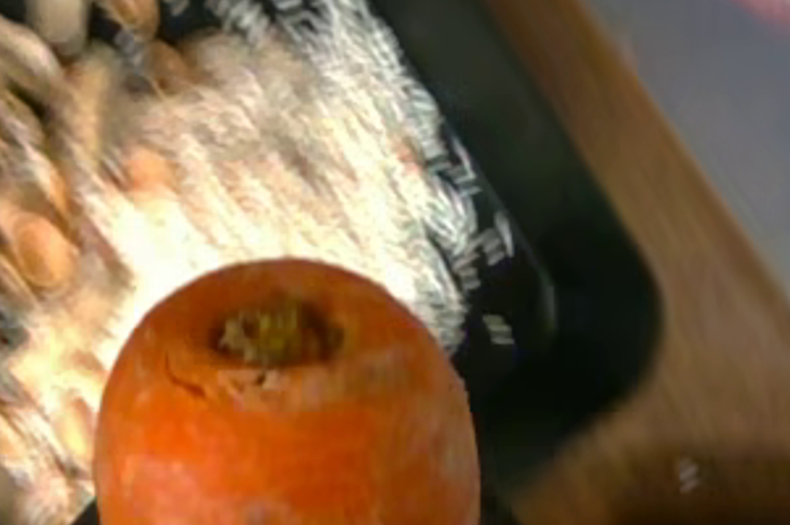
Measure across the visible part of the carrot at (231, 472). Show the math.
Actual size ≈ 3.3 cm
Endpoints: (95, 472), (478, 472)
Apparent size = 478 - 95 = 383 px
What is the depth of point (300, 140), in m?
0.223
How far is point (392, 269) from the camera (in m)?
0.230
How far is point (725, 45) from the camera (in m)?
0.246
